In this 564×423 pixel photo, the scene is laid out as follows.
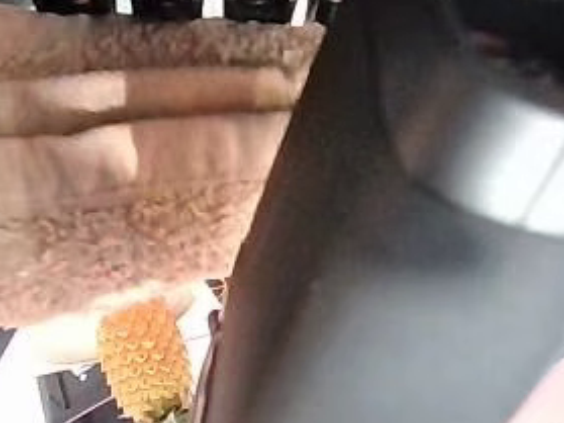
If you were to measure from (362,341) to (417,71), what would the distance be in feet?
0.097

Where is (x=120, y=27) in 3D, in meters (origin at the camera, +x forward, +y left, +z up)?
(0.114, 0.032, 0.036)

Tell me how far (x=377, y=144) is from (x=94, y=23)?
78 mm

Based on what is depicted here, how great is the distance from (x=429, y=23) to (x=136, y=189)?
79mm

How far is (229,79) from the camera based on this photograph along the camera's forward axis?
0.119 metres

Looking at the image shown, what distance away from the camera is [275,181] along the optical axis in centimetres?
7.5

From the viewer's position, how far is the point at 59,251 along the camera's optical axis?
0.394 feet

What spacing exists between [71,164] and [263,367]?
0.196ft

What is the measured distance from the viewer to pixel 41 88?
4.39 inches

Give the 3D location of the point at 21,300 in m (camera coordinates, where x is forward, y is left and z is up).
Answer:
(0.124, 0.054, -0.018)

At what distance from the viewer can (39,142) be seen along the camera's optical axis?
113mm

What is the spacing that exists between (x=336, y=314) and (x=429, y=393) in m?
0.014

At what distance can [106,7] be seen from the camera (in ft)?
0.372

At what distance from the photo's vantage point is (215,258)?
128mm

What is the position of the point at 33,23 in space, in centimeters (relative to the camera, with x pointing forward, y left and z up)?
(11.1, 4.8, 3.6)

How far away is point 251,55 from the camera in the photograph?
0.119m

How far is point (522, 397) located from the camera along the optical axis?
0.237ft

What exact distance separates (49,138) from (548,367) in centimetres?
8.9
